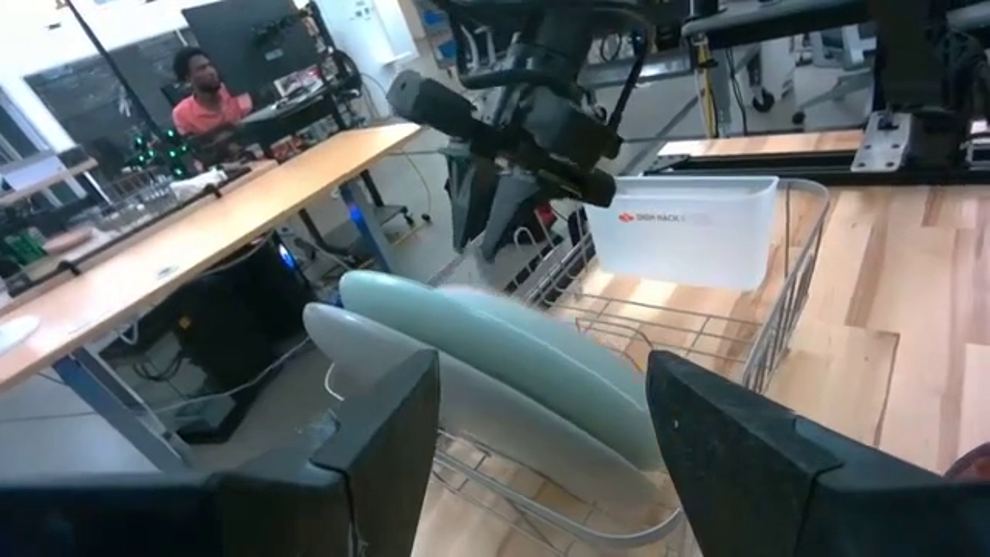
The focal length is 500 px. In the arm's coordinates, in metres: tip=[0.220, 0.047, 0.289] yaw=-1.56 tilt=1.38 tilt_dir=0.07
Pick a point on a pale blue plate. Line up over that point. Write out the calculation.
Pale blue plate: pixel (511, 372)
Spot straight below the gripper: below the picture
Offset right in the picture ≈ -0.031 m
Offset up in the picture ≈ 0.107 m
Picture right, in the arm's axes = (cos(yaw), sin(yaw)) = (cos(-1.56), sin(-1.56)) = (0.011, -1.000)
Picture up, in the arm's axes = (-sin(yaw), cos(yaw)) = (1.000, 0.011)
Move = offset right × picture right + offset up × picture up = -0.031 × (0.011, -1.000) + 0.107 × (1.000, 0.011) = (0.107, 0.032) m
Goal = tip + move = (0.220, 0.047) + (0.107, 0.032) = (0.327, 0.079) m
Length of the move = √(0.107² + 0.032²) = 0.112 m
Lined up before moving (within 0.02 m)? 0.112 ≥ 0.02, so no
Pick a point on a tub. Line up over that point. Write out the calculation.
Tub: pixel (696, 231)
Spot straight below the gripper: below the picture
Offset right in the picture ≈ 0.134 m
Offset up in the picture ≈ 0.351 m
Picture right, in the arm's axes = (cos(yaw), sin(yaw)) = (cos(-1.56), sin(-1.56)) = (0.011, -1.000)
Picture up, in the arm's axes = (-sin(yaw), cos(yaw)) = (1.000, 0.011)
Move = offset right × picture right + offset up × picture up = 0.134 × (0.011, -1.000) + 0.351 × (1.000, 0.011) = (0.352, -0.130) m
Goal = tip + move = (0.220, 0.047) + (0.352, -0.130) = (0.572, -0.083) m
Length of the move = √(0.352² + (-0.130)²) = 0.375 m
Lined up before moving (within 0.02 m)? 0.375 ≥ 0.02, so no
